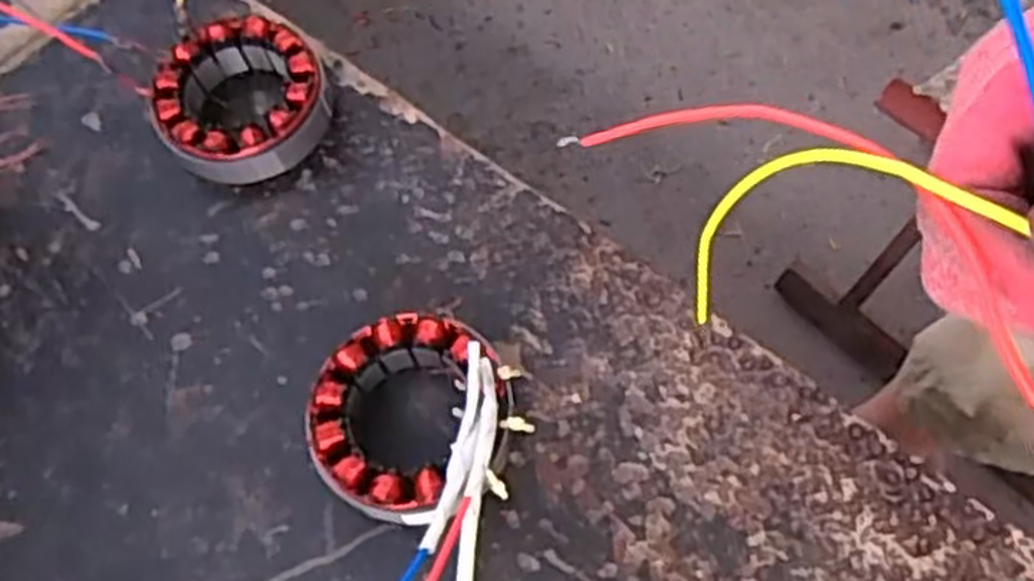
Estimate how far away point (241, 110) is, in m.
0.491
